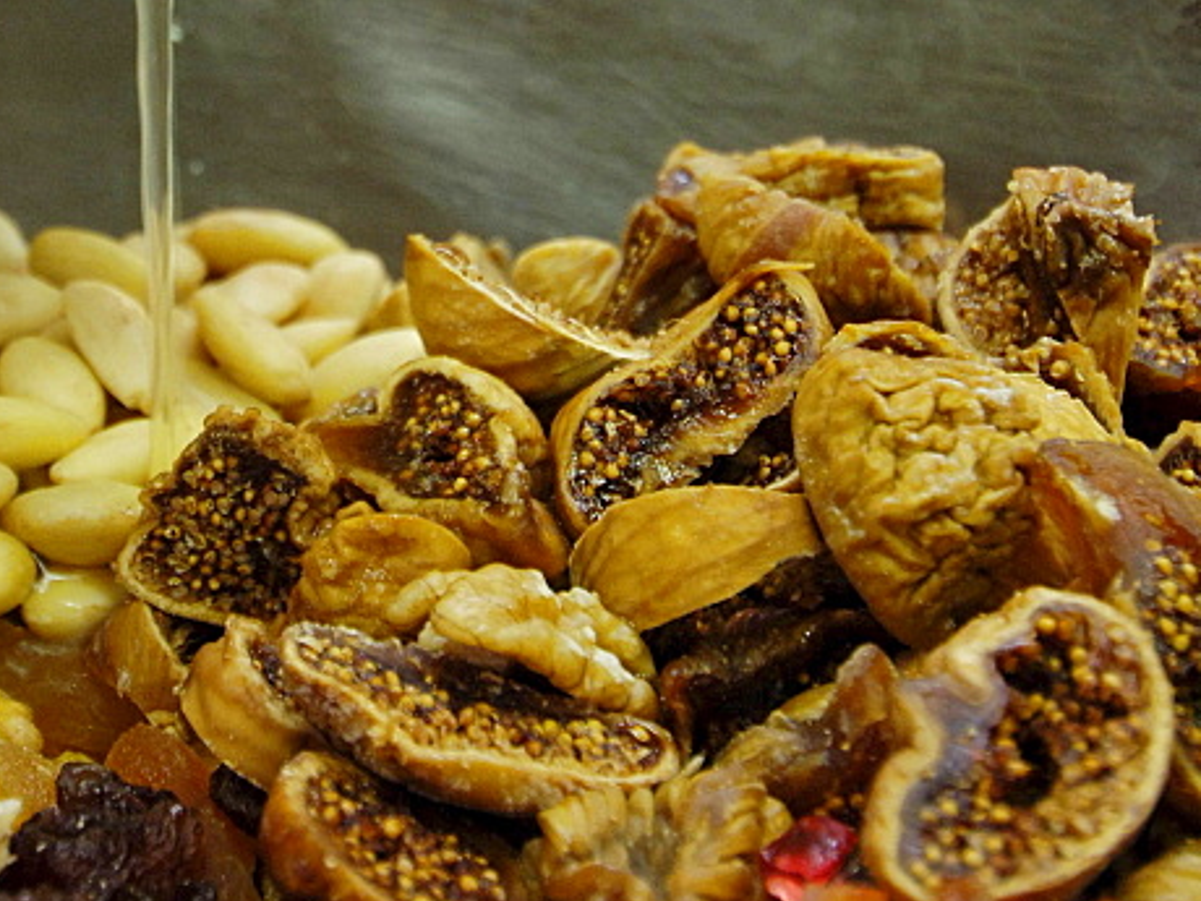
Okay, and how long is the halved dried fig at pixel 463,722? Looks like 41 mm.
